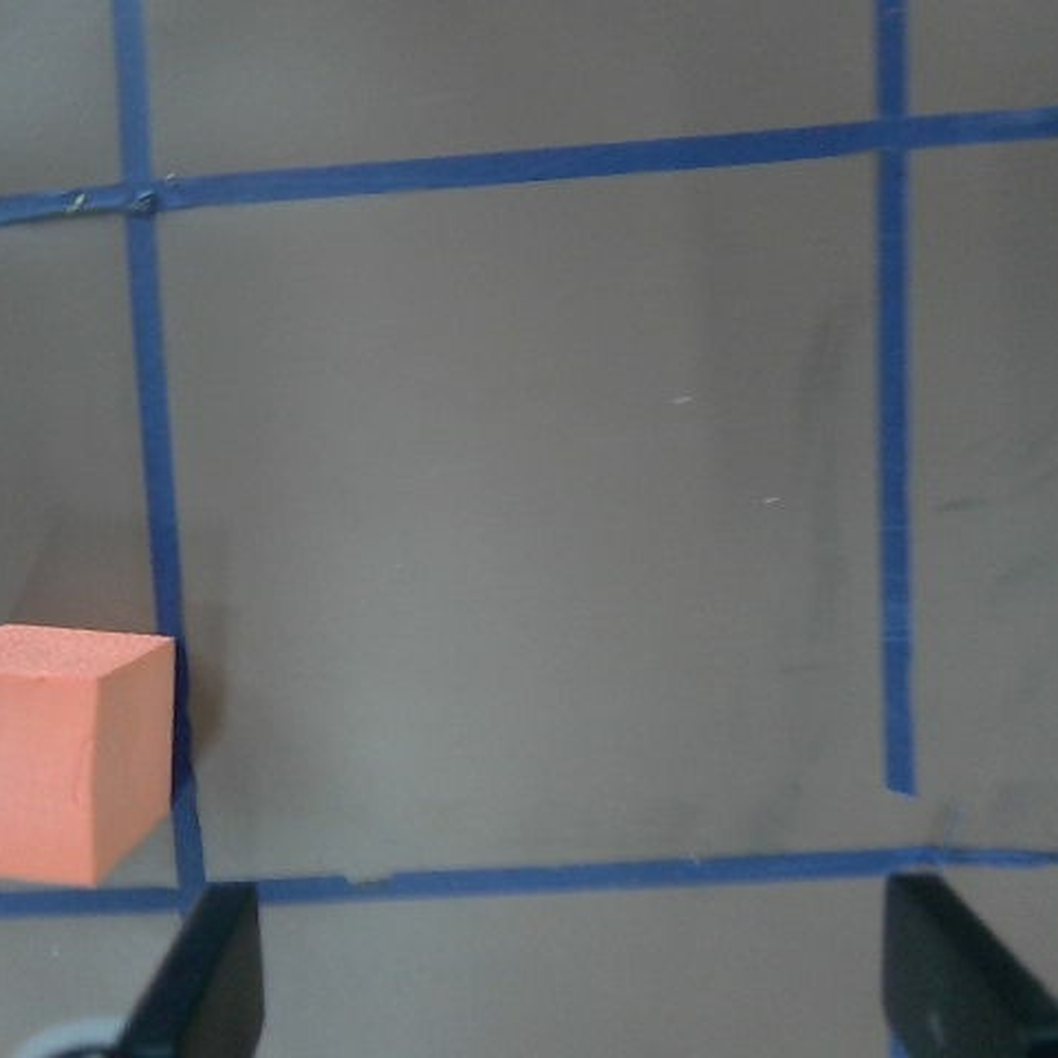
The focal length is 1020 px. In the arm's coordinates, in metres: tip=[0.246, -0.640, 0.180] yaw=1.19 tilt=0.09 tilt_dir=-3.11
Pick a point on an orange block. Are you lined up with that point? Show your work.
Orange block: pixel (36, 728)
Spot straight below the gripper: (550, 692)
Offset right in the image: about -0.147 m
Offset up in the image: about 0.003 m
Image right, in the arm's axes = (cos(yaw), sin(yaw)) = (cos(1.19), sin(1.19)) = (0.372, 0.928)
Image up, in the arm's axes = (-sin(yaw), cos(yaw)) = (-0.928, 0.372)
Move = offset right * image right + offset up * image up = -0.147 * (0.372, 0.928) + 0.003 * (-0.928, 0.372) = (-0.057, -0.135) m
New position = tip + move = (0.246, -0.640) + (-0.057, -0.135) = (0.189, -0.775) m
Distance to move = sqrt((-0.057)^2 + (-0.135)^2) = 0.147 m
Lined up (within 0.02 m)? 0.147 >= 0.02, so no
